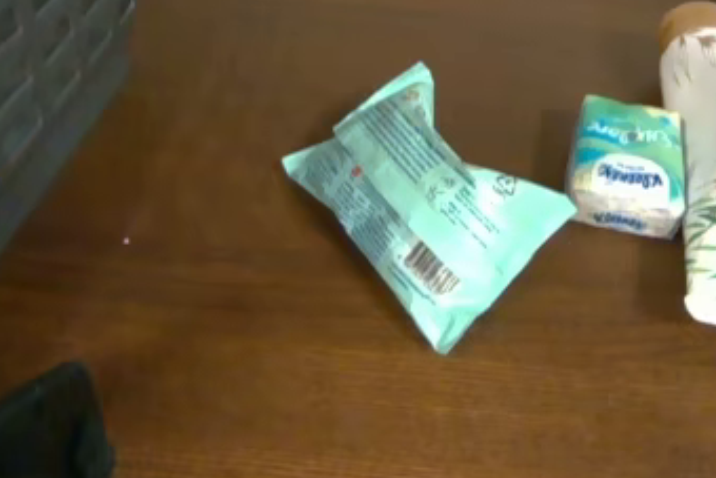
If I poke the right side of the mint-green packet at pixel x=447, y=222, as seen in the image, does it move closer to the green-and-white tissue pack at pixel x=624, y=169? no
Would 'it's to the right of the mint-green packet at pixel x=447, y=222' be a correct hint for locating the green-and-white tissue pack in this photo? yes
